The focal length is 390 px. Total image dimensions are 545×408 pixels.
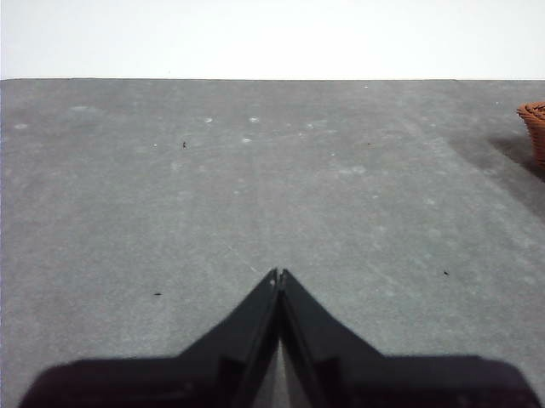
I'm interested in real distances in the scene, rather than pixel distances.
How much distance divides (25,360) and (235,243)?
6.24 inches

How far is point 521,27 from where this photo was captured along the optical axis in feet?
2.350

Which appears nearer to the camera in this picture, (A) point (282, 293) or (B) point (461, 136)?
(A) point (282, 293)

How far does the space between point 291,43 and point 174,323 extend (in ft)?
1.851

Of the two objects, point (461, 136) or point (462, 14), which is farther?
point (462, 14)

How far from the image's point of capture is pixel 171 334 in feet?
0.803

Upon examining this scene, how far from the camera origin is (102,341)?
238 mm

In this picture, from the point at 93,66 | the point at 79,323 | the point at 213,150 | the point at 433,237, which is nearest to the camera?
the point at 79,323

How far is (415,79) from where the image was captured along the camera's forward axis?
74.6cm

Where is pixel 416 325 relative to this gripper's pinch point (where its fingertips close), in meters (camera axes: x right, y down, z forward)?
(0.092, 0.054, 0.127)

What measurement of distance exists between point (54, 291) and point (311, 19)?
0.583 meters

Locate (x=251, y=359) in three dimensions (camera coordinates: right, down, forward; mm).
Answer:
(-6, 32, 80)

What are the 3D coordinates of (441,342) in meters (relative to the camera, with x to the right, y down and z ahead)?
(0.104, 0.089, 0.250)

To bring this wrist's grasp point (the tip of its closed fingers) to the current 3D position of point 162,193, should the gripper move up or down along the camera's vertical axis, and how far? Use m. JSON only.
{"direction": "up", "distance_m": 0.038}

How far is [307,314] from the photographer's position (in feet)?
0.321

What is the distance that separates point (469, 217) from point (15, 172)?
45.3 cm

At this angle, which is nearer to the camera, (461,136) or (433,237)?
(433,237)

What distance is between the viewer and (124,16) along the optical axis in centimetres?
62.0

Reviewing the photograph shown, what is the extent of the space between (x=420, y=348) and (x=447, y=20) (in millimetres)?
648

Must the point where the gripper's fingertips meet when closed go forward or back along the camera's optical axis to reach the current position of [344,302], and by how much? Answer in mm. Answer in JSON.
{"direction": "forward", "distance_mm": 141}

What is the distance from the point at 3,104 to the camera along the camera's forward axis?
54.9 centimetres

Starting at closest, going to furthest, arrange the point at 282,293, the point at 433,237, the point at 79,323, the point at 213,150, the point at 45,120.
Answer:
the point at 282,293 < the point at 79,323 < the point at 433,237 < the point at 213,150 < the point at 45,120

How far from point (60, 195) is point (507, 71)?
31.80 inches

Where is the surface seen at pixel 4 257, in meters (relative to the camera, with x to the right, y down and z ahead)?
(-0.208, 0.040, 0.295)

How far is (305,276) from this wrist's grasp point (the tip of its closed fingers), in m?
0.164

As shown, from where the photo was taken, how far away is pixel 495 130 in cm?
55.2

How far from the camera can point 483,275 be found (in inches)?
11.94
